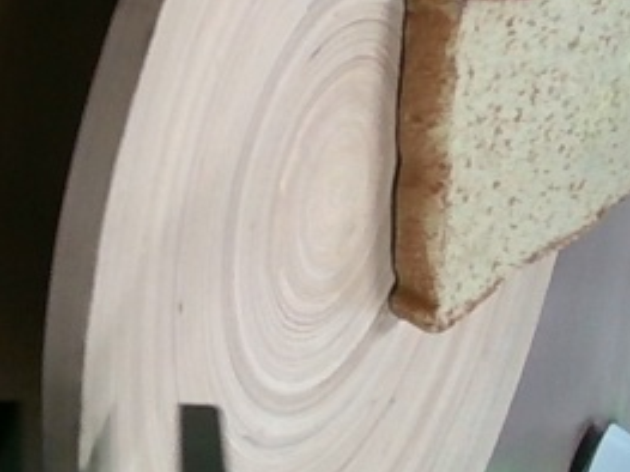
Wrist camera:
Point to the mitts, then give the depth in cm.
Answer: not in view
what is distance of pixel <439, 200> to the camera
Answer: 29.4 cm
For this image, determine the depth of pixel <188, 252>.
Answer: 20.3 cm
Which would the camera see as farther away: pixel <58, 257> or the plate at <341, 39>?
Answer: the plate at <341, 39>
